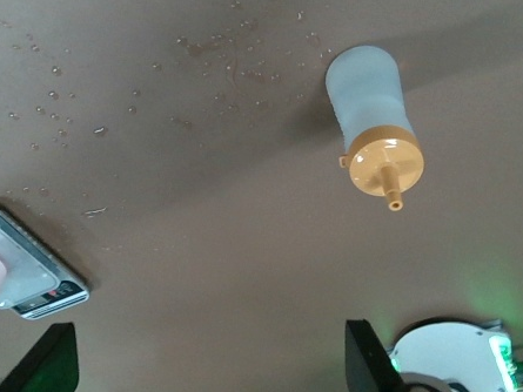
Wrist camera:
**Is the sauce located at (373,120) on the left or right of the gripper as seen in the photo? Return JSON.**
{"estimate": "right"}

**how far ahead along the gripper direction is the sauce located at (373,120)
Give it in centimeters. A rough figure will do. Return JSON.**
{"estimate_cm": 19}

**For the gripper to line up with the sauce located at (373,120), what vertical move in the gripper's frame is needed? Give it in centimeters. A rough figure will do. Return JSON. Count down as positive.**
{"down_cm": -7}

